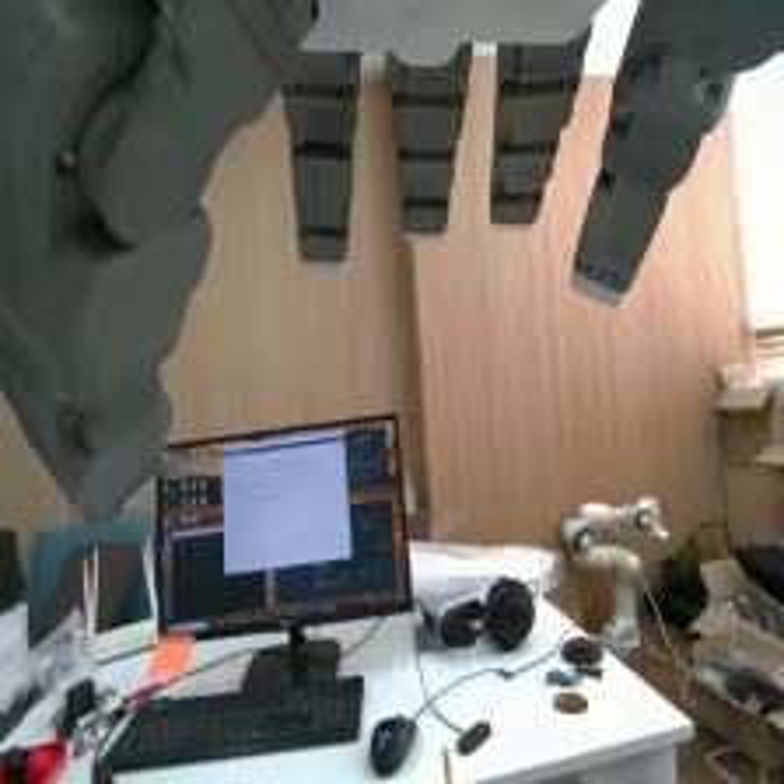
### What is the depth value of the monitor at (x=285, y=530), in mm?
1019 mm

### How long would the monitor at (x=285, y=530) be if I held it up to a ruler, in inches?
20.6 in

